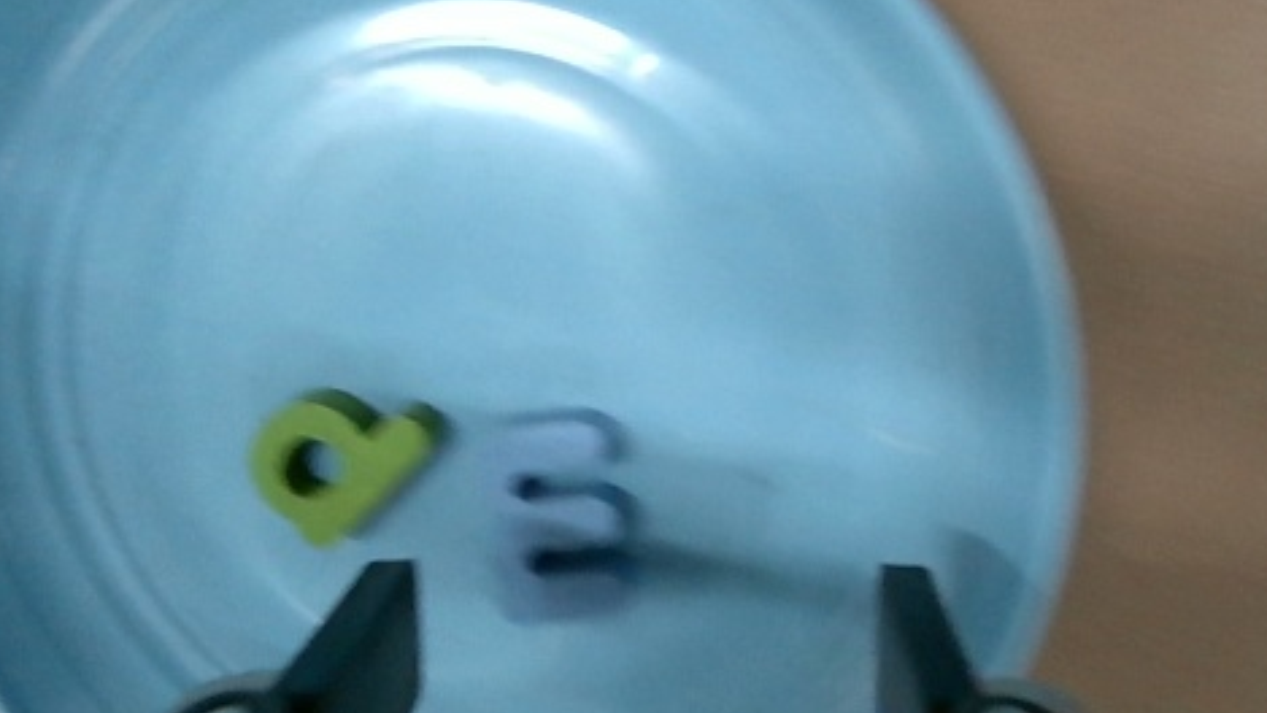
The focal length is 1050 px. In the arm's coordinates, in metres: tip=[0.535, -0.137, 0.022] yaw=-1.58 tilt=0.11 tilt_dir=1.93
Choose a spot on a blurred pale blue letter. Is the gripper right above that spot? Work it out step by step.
Blurred pale blue letter: pixel (565, 522)
Going straight down, the gripper lands at: (667, 577)
Offset right in the image ~ -0.016 m
Offset up in the image ~ 0.013 m
Image right, in the arm's axes = (cos(yaw), sin(yaw)) = (cos(-1.58), sin(-1.58)) = (-0.009, -1.000)
Image up, in the arm's axes = (-sin(yaw), cos(yaw)) = (1.000, -0.009)
Move = offset right * image right + offset up * image up = -0.016 * (-0.009, -1.000) + 0.013 * (1.000, -0.009) = (0.013, 0.016) m
Goal = tip + move = (0.535, -0.137) + (0.013, 0.016) = (0.548, -0.121) m
Length of the move = sqrt(0.013**2 + 0.016**2) = 0.021 m
Lined up (within 0.02 m)? 0.021 >= 0.02, so no
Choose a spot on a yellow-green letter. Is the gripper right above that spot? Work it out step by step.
Yellow-green letter: pixel (339, 463)
Going straight down, the gripper lands at: (667, 577)
Offset right in the image ~ -0.059 m
Offset up in the image ~ 0.020 m
Image right, in the arm's axes = (cos(yaw), sin(yaw)) = (cos(-1.58), sin(-1.58)) = (-0.009, -1.000)
Image up, in the arm's axes = (-sin(yaw), cos(yaw)) = (1.000, -0.009)
Move = offset right * image right + offset up * image up = -0.059 * (-0.009, -1.000) + 0.020 * (1.000, -0.009) = (0.021, 0.059) m
Goal = tip + move = (0.535, -0.137) + (0.021, 0.059) = (0.556, -0.078) m
Length of the move = sqrt(0.021**2 + 0.059**2) = 0.063 m
Lined up (within 0.02 m)? 0.063 >= 0.02, so no
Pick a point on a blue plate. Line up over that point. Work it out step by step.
Blue plate: pixel (517, 76)
Going straight down, the gripper lands at: (667, 577)
Offset right in the image ~ -0.024 m
Offset up in the image ~ 0.089 m
Image right, in the arm's axes = (cos(yaw), sin(yaw)) = (cos(-1.58), sin(-1.58)) = (-0.009, -1.000)
Image up, in the arm's axes = (-sin(yaw), cos(yaw)) = (1.000, -0.009)
Move = offset right * image right + offset up * image up = -0.024 * (-0.009, -1.000) + 0.089 * (1.000, -0.009) = (0.089, 0.023) m
Goal = tip + move = (0.535, -0.137) + (0.089, 0.023) = (0.624, -0.114) m
Length of the move = sqrt(0.089**2 + 0.023**2) = 0.092 m
Lined up before the move (within 0.02 m)? 0.092 >= 0.02, so no
